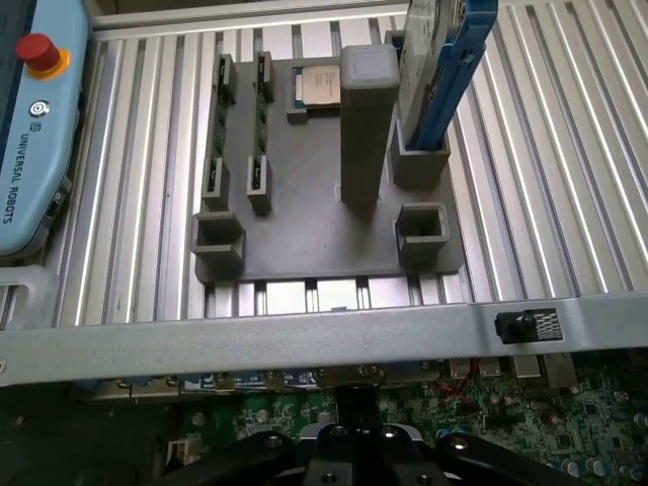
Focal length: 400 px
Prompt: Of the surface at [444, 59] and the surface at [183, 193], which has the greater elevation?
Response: Of the surface at [444, 59] and the surface at [183, 193], the surface at [444, 59] is higher.

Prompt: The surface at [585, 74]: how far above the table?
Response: Relative to the table, the height of the surface at [585, 74] is 0.0 inches.

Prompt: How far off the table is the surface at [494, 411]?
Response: Measured up from the table, the surface at [494, 411] is at 1.0 inches.

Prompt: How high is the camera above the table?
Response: The camera is 11.8 inches above the table.

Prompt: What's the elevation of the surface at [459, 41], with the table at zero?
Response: The surface at [459, 41] is 5.6 inches above the table.

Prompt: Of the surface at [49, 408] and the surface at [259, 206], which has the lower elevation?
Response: The one that's lower is the surface at [259, 206].

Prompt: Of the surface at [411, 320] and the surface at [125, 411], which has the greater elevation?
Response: The one that's higher is the surface at [411, 320].

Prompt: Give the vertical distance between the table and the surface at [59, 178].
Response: Measured up from the table, the surface at [59, 178] is at 1.2 inches.

